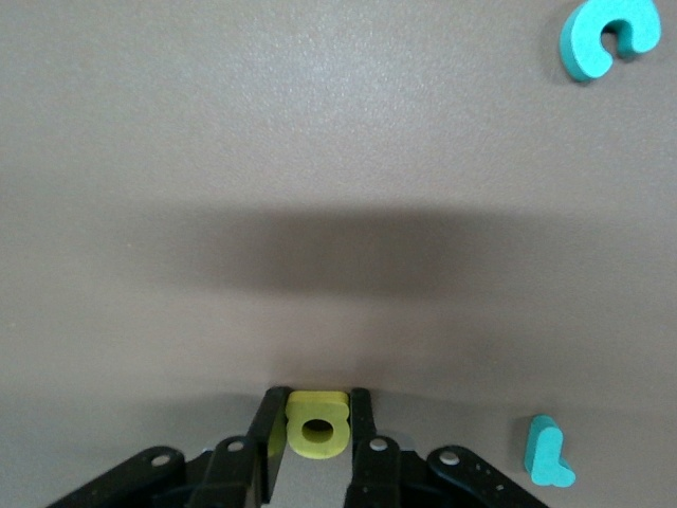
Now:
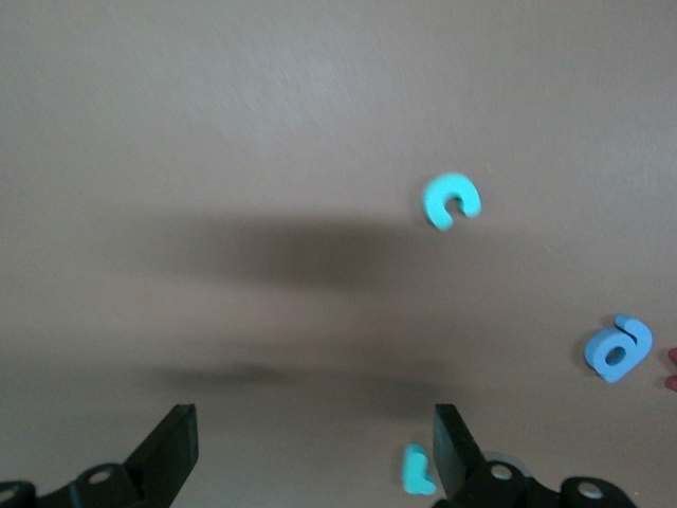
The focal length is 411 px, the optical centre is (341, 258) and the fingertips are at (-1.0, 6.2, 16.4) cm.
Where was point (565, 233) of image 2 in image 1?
out of view
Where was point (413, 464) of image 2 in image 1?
[541, 446]
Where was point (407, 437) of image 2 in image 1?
[532, 406]
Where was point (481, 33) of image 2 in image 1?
out of view
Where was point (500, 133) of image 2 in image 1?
out of view
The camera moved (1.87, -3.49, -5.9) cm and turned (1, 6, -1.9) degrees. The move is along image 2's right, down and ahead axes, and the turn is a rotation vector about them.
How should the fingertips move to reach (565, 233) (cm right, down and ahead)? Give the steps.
Same point in image 1: out of view, so can't triangulate
Depth by eye ~ 20.0 cm
Right of the camera = (x - centre x) * depth / focal length = (565 - 341) * 20.0 / 411 = 10.9 cm
Down from the camera = (y - centre y) * depth / focal length = (233 - 258) * 20.0 / 411 = -1.2 cm
From the fingertips = (right, down, depth) - fingertips = (10.9, -1.2, 20.0) - (-1.0, 6.2, 16.4) = (11.9, -7.4, 3.6) cm
Would the fingertips close on that exact spot? no
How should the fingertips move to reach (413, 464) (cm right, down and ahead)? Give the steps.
Same point in image 1: (541, 446)
Lens distortion: small
Without the rotation = (541, 446) rotated by (-1, -6, 1.9) degrees = (485, 452)
Shift in x = 485 - 413 = 72 px
Pixels from centre = 485 - 341 = 144 px
Depth = (focal length * move right - pixels from centre * move ahead) / shift = (411 * 1.87 - 144 * (-5.9)) / 72 = (768.57 - (-849.6)) / 72 = 1618.17 / 72 = 22.5 cm
Right of the camera = (x - centre x) * depth / focal length = (413 - 341) * 22.5 / 411 = 3.9 cm
Down from the camera = (y - centre y) * depth / focal length = (464 - 258) * 22.5 / 411 = 11.3 cm
From the fingertips = (right, down, depth) - fingertips = (3.9, 11.3, 22.5) - (-1.0, 6.2, 16.4) = (4.9, 5.1, 6.1) cm
Would the fingertips close on that exact spot? no
